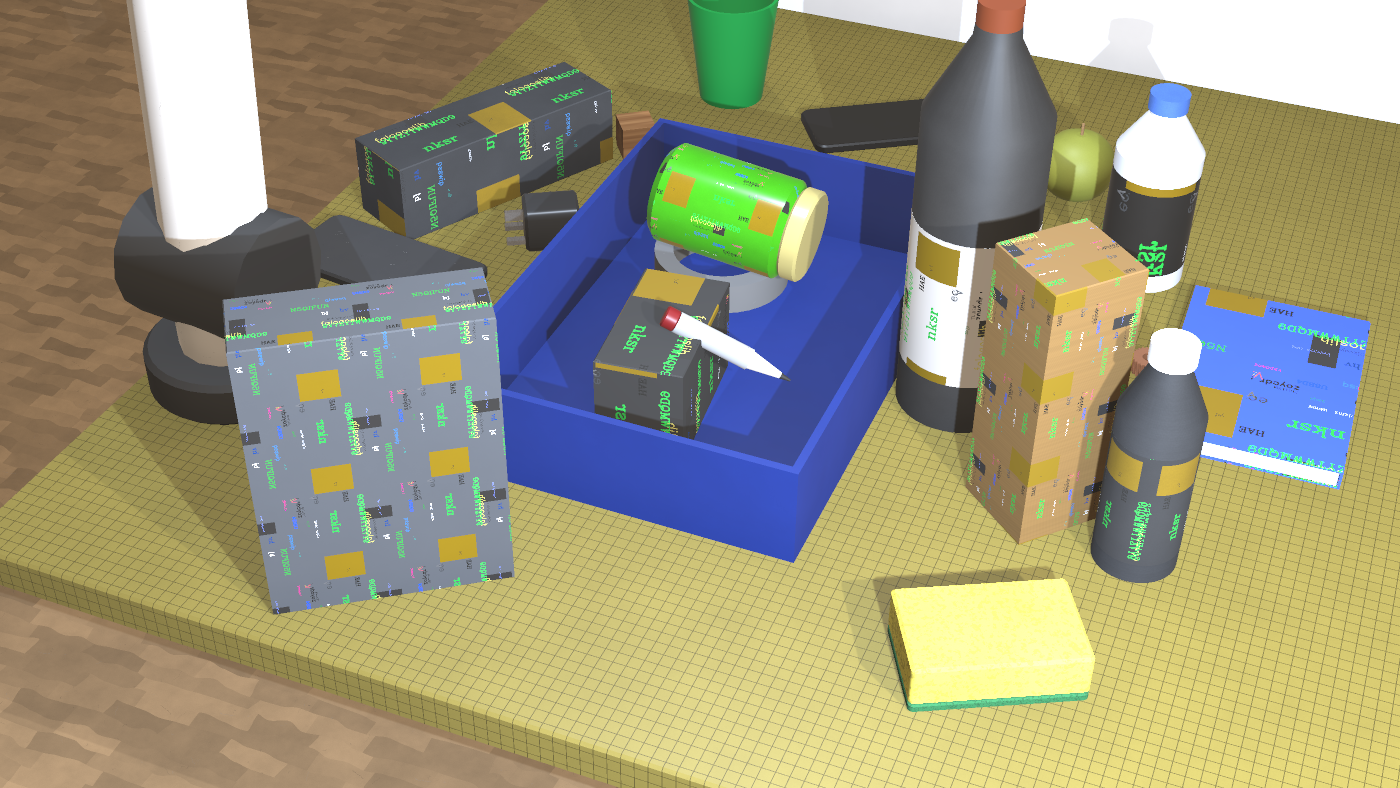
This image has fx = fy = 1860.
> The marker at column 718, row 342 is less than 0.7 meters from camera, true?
No
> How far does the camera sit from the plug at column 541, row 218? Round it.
1.5 meters
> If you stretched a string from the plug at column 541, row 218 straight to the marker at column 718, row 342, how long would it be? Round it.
0.3 meters
